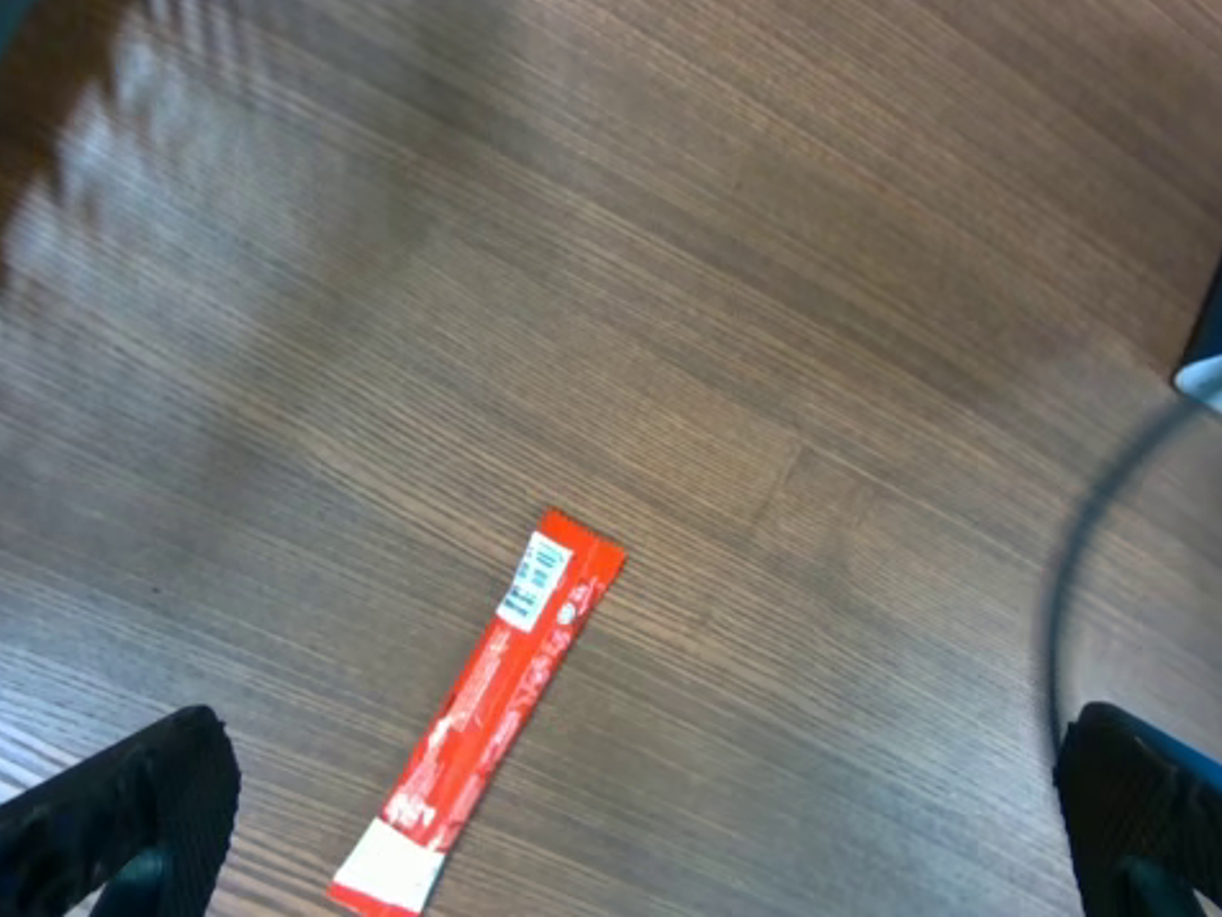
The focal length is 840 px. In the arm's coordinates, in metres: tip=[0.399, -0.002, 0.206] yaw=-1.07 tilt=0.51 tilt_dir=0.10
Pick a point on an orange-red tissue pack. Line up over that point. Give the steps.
Orange-red tissue pack: pixel (573, 561)
Where the gripper would land: (521, 554)
Offset right in the image ~ 0.019 m
Offset up in the image ~ -0.003 m
Image right, in the arm's axes = (cos(yaw), sin(yaw)) = (cos(-1.07), sin(-1.07)) = (0.480, -0.877)
Image up, in the arm's axes = (-sin(yaw), cos(yaw)) = (0.877, 0.480)
Move = offset right * image right + offset up * image up = 0.019 * (0.480, -0.877) + (-0.003) * (0.877, 0.480) = (0.006, -0.018) m
Target = tip + move = (0.399, -0.002) + (0.006, -0.018) = (0.405, -0.020) m
Distance to move = sqrt(0.006**2 + (-0.018)**2) = 0.019 m
Lined up to begin with (within 0.02 m)? 0.019 < 0.02, so yes
